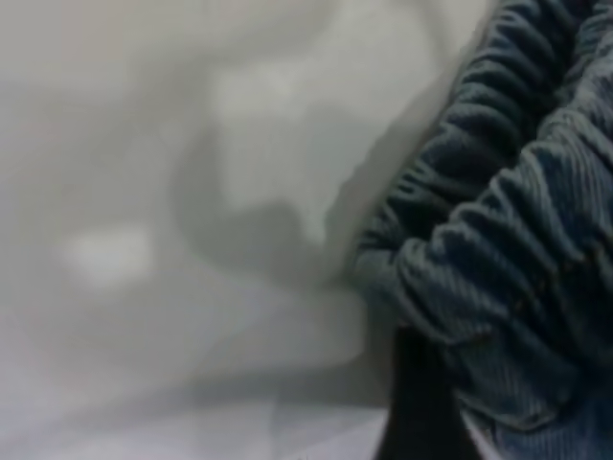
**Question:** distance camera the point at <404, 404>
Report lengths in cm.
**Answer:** 9.6 cm

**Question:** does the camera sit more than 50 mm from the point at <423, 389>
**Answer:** yes

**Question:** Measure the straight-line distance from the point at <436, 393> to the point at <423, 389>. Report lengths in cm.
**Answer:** 0.2 cm

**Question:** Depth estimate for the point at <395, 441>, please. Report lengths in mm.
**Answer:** 85 mm

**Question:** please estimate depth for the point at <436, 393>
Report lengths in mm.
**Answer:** 99 mm

